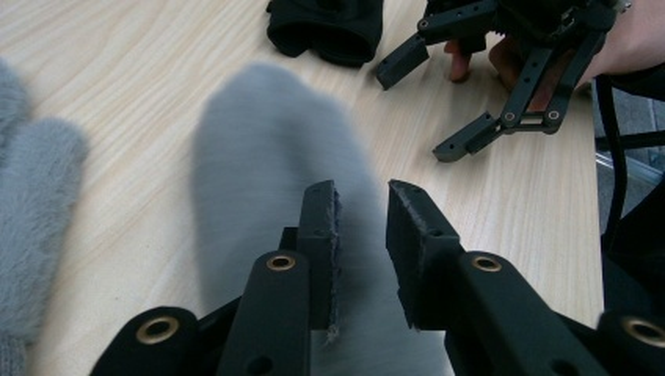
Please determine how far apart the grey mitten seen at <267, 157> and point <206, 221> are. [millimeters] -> About 52 millimeters.
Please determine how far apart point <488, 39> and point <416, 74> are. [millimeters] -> About 104 millimeters.
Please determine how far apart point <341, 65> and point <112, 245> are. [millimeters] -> About 199 millimeters.
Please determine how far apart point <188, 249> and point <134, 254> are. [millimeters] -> About 26 millimeters.
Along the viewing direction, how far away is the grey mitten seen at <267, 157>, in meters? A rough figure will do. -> About 0.21 meters.
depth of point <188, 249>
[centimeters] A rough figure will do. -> About 17 centimeters.
